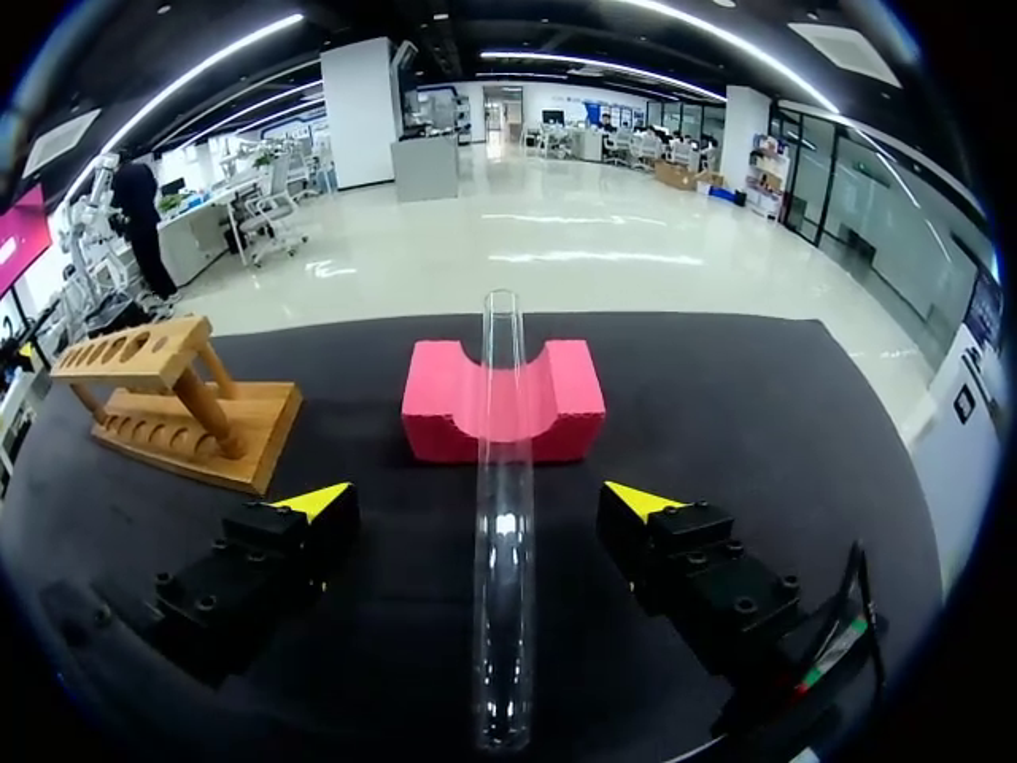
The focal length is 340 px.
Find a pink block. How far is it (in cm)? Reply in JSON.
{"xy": [563, 420], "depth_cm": 12.7}
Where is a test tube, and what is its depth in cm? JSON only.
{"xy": [502, 557], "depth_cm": 10.9}
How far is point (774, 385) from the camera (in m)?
0.181
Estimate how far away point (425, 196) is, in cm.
330.0
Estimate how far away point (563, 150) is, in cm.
493.6
